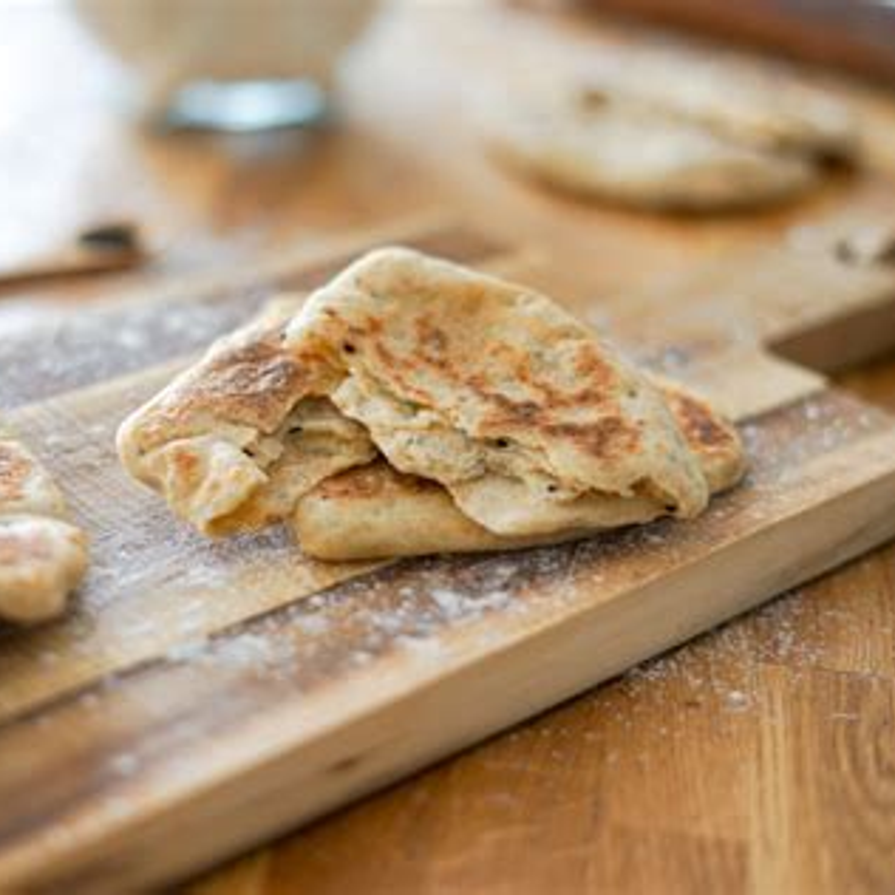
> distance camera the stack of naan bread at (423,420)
That's 60.7 centimetres.
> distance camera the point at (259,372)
That's 62.1 centimetres.
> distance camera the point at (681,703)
That's 59.4 centimetres.
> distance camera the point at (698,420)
That's 64.8 centimetres.
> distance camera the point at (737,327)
That's 74.3 centimetres.
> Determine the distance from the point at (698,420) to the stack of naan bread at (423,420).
They're about 8.5 centimetres apart.
